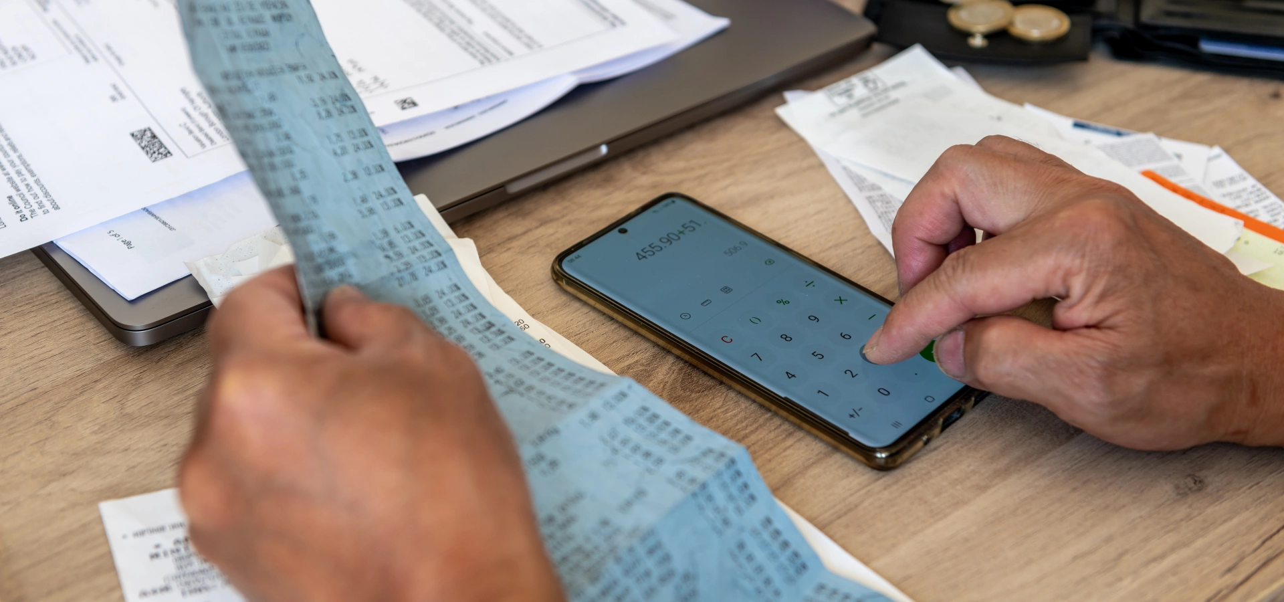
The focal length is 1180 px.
Please tell me the depth of the smartphone at (764, 328) as seen from the camera. A rough figure will do. Tell me briefly. -> That's 407 millimeters.
